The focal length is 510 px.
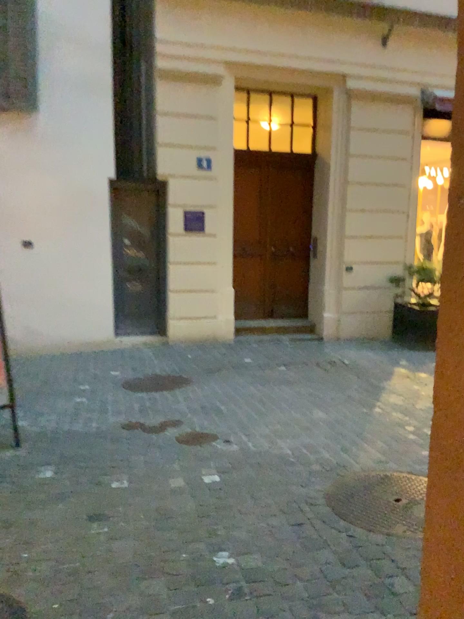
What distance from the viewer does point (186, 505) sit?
2.54m

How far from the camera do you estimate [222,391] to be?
4.61 metres

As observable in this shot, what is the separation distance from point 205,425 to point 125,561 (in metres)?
1.68

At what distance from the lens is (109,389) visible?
188 inches

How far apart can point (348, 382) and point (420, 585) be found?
158 inches

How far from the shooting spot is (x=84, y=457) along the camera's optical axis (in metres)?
3.19

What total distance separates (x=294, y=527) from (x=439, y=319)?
171 centimetres

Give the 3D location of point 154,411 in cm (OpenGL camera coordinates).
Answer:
(-61, -87, -410)

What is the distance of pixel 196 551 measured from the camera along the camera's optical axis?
2.14 metres

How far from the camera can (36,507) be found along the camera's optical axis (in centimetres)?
255

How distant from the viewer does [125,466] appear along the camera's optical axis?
3027 millimetres

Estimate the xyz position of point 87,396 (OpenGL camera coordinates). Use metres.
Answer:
(-1.28, -0.83, -4.55)

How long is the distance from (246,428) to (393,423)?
3.51 feet

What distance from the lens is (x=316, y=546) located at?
2.17 m

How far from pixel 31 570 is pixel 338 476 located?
1615 millimetres

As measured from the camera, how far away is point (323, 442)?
3.36 metres

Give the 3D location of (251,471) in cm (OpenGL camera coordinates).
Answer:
(12, -96, -293)
